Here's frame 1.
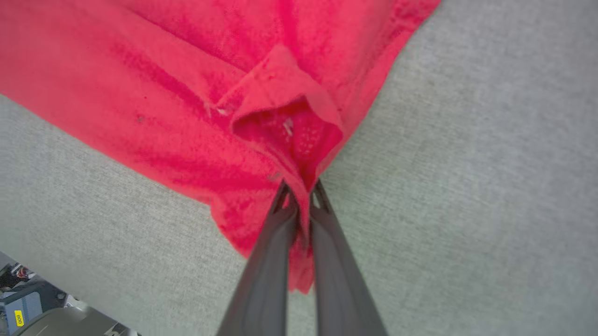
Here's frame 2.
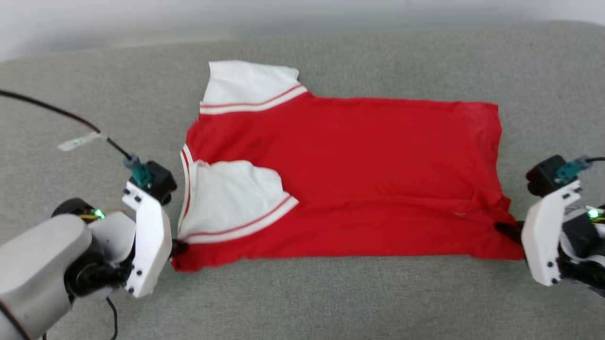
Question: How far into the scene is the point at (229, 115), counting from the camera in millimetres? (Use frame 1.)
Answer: 119 mm

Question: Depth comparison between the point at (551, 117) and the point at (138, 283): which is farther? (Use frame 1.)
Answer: the point at (138, 283)

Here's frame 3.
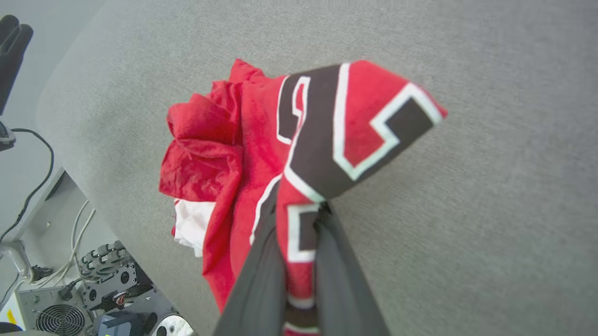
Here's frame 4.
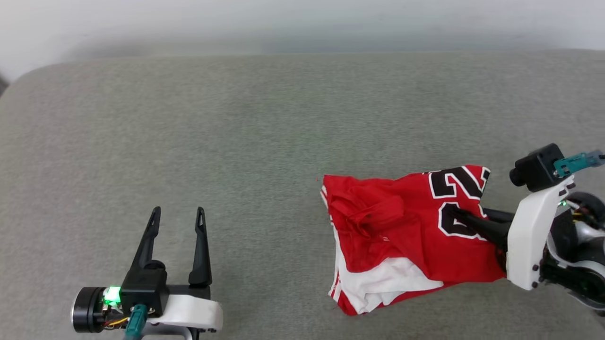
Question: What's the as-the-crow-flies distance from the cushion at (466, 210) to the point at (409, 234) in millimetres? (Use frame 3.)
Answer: 44 mm

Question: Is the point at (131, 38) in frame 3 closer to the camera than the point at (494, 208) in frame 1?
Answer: no

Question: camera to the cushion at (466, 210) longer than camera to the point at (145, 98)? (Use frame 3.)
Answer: no

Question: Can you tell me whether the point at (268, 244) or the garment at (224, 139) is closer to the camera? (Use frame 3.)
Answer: the point at (268, 244)

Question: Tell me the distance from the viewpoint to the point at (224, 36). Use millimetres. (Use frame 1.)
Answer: 120 mm

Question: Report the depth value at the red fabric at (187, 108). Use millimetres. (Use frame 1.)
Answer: 123 mm

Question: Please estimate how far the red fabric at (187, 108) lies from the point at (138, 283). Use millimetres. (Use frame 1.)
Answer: 119 mm

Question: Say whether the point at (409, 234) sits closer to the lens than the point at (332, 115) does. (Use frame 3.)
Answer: no

